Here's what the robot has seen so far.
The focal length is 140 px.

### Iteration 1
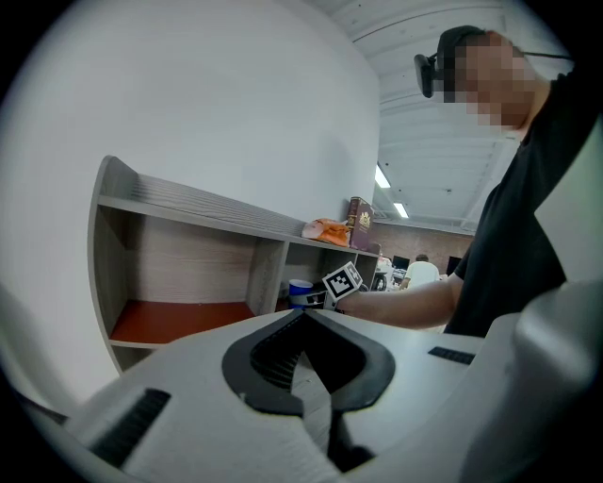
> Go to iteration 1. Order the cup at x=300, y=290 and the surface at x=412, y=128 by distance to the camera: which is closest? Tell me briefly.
Closer: the cup at x=300, y=290

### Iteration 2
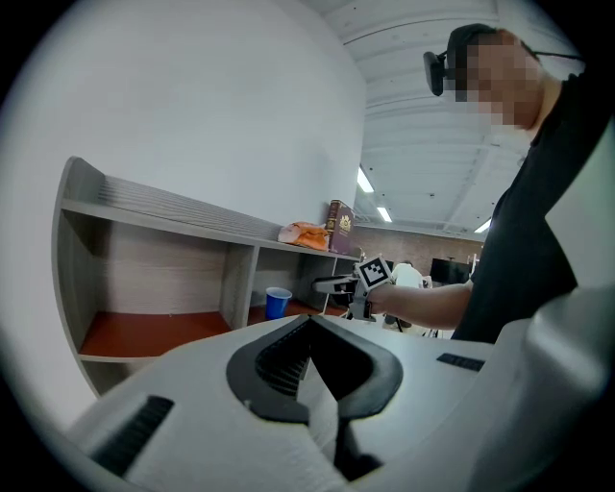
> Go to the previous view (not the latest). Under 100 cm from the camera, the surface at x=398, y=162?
no
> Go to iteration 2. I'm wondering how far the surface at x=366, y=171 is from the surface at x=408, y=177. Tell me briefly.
approx 82 cm
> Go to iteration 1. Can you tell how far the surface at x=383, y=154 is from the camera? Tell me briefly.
Roughly 201 cm from the viewpoint.
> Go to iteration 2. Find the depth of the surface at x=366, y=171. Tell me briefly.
Approximately 256 cm.
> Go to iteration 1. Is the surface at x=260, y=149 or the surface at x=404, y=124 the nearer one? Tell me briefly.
The closer one is the surface at x=260, y=149.
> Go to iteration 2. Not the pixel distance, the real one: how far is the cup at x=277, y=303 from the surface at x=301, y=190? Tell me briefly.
Roughly 38 cm.
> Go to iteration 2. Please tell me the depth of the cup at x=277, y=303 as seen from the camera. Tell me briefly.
36 cm.
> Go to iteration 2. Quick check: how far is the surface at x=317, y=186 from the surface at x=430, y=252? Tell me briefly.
507 cm or so.
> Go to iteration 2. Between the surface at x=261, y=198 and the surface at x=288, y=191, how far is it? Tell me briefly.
Around 11 cm, point to point.
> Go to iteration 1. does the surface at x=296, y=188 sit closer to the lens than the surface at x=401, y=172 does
yes
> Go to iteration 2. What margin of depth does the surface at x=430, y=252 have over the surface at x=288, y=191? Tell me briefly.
335 cm more distance.
